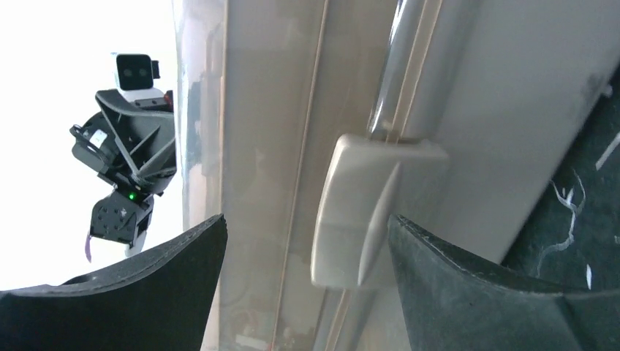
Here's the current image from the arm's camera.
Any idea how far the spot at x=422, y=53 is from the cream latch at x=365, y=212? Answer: They're about 2.9 inches apart.
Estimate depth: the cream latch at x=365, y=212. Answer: 6.1 inches.
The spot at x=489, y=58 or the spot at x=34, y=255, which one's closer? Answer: The spot at x=489, y=58 is nearer.
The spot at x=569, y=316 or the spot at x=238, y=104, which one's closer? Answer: Looks like the spot at x=569, y=316.
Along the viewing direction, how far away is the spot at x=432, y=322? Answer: Depth: 3.7 inches.
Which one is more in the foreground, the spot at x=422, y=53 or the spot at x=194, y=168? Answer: The spot at x=422, y=53, by the look of it.
